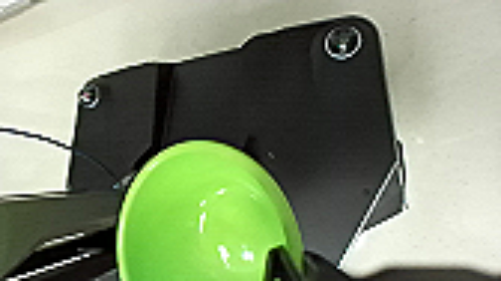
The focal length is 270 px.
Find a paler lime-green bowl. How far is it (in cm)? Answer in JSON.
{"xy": [207, 216], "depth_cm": 18.4}
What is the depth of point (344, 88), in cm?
41.0
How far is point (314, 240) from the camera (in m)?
0.38
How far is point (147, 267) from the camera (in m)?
0.16
